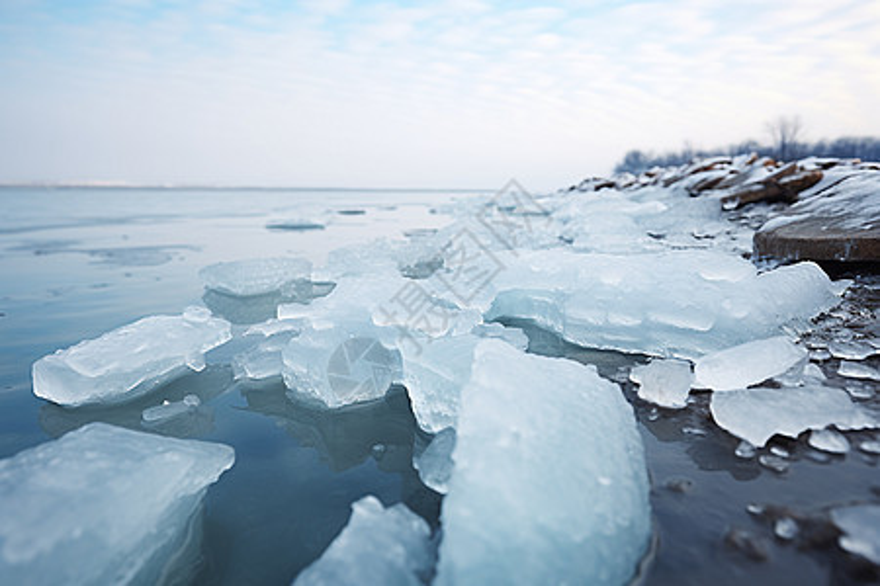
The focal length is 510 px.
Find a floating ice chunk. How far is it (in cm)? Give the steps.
Pixel: (654, 301)
Edges: (478, 297), (837, 301)
Span in the image = sqrt((837 - 478)^2 + (301 - 297)^2) = 359 px
Real span ≈ 115.0 cm
Depth = focal length * real span / span in the image = 510 * 115.0 / 359 = 163.4 cm
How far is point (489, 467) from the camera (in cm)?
81.2
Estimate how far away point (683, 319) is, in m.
1.514
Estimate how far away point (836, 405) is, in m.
1.031
